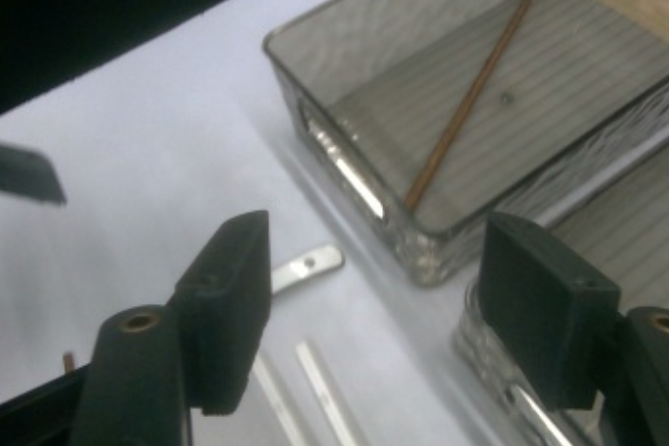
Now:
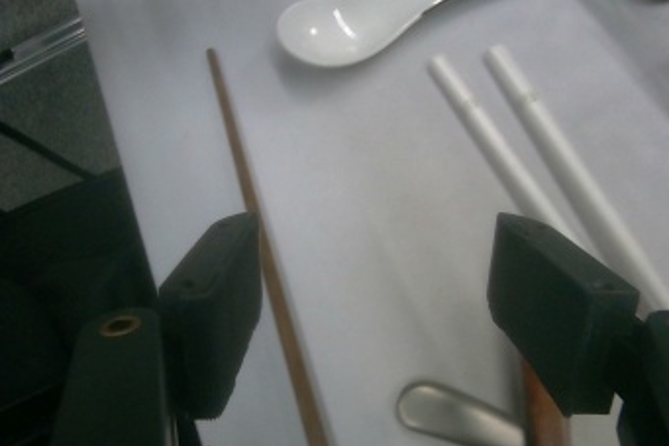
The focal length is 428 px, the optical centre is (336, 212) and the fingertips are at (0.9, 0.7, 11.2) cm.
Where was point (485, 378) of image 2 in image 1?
out of view
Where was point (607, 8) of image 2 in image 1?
[392, 295]
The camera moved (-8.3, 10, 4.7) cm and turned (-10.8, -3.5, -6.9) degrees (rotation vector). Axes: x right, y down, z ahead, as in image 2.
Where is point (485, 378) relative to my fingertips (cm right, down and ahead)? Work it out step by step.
In image 1: out of view, so can't triangulate
Depth by eye ≈ 15.9 cm
Right of the camera = (x − centre x) × depth / focal length = (485 − 336) × 15.9 / 428 = 5.5 cm
Down from the camera = (y − centre y) × depth / focal length = (378 − 212) × 15.9 / 428 = 6.2 cm
Offset = (right, down, depth) − fingertips = (5.5, 6.2, 15.9) − (0.9, 0.7, 11.2) = (4.6, 5.5, 4.7) cm
Between the fingers? no
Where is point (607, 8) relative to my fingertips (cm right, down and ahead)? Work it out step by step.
In image 1: (392, 295)
Lens distortion: small
Corrected for the turn = (392, 295) rotated by (10.8, 3.5, 6.9) degrees = (412, 221)
Parallax in y = 221 − 8 = 213 px
Pixels from centre = 221 − 212 = 9 px
Depth = (focal length × move down − pixels from centre × move ahead) / parallax = (428 × 10 − 9 × 4.7) / 213 = (4280 − 42.3) / 213 = 4237.7 / 213 = 19.9 cm
Right of the camera ≈ 12.7 cm
Down from the camera ≈ -9.6 cm
Offset = (right, down, depth) − fingertips = (12.7, -9.6, 19.9) − (0.9, 0.7, 11.2) = (11.8, -10.3, 8.7) cm
Between the fingers? no
